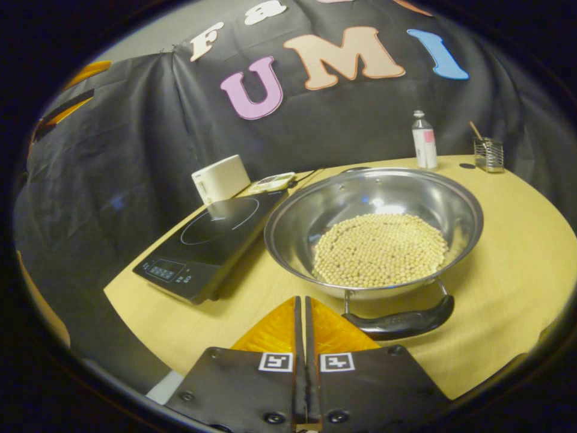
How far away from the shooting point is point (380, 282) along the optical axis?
0.18m

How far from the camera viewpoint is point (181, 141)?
2.737ft

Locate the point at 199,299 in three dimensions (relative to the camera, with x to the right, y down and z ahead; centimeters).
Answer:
(-10.7, 10.9, 19.2)

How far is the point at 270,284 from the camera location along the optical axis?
24.5 centimetres

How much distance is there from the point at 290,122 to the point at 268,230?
2.005 feet

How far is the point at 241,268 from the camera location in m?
0.29

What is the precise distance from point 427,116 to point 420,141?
212 millimetres

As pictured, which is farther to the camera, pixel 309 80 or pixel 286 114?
pixel 286 114

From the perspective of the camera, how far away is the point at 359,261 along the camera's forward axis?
223 millimetres

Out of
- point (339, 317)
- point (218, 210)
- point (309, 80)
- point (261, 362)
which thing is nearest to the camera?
point (261, 362)

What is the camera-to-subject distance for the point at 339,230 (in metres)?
0.29

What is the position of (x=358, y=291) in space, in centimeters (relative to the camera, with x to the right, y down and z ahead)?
(4.8, 5.9, 11.8)

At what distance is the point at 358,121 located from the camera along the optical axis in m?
0.57

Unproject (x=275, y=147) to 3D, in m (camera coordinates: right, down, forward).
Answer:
(-0.057, -0.328, 0.757)

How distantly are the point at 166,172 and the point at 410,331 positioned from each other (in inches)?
41.25

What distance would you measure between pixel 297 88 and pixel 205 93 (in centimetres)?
46.9

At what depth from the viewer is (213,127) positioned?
2.612 ft

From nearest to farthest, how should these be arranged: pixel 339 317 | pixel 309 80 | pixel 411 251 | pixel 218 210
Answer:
pixel 339 317 → pixel 411 251 → pixel 218 210 → pixel 309 80

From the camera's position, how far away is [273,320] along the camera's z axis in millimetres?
102

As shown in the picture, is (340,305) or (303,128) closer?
(340,305)

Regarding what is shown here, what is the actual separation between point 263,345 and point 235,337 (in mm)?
136

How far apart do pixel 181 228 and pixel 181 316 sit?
0.26m

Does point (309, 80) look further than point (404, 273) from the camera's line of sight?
Yes
